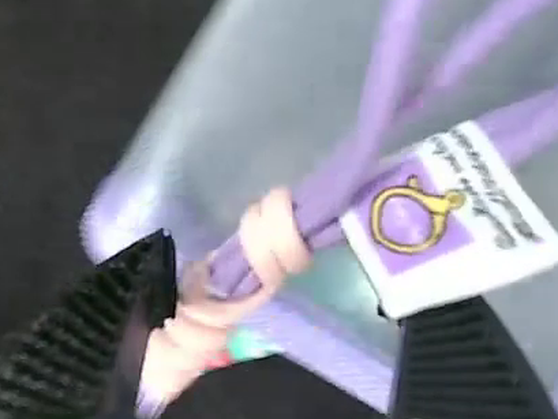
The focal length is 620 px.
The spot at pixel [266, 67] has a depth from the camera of 14 centimetres.
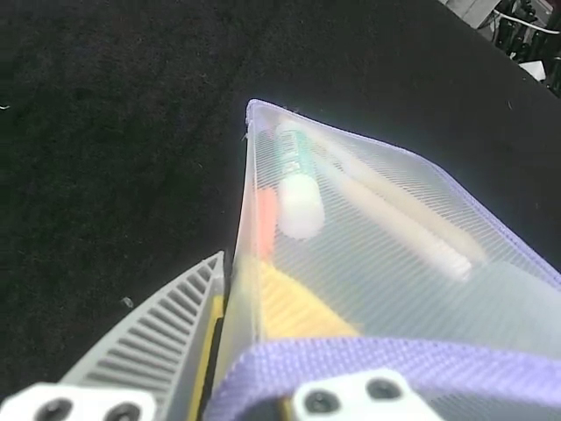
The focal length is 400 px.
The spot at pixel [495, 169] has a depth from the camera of 30 centimetres.
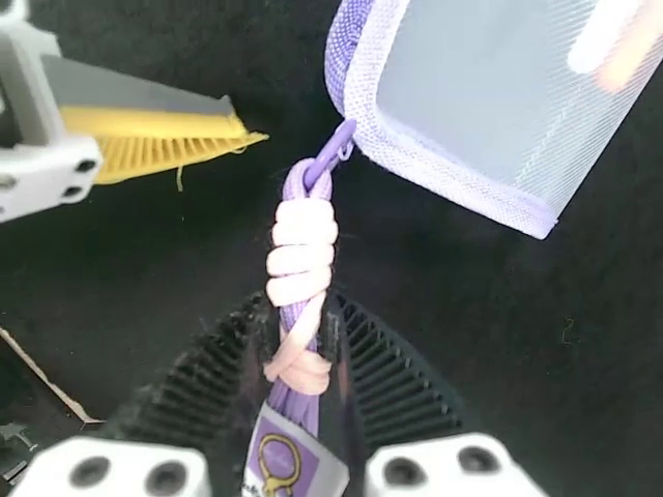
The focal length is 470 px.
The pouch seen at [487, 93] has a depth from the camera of 20 centimetres.
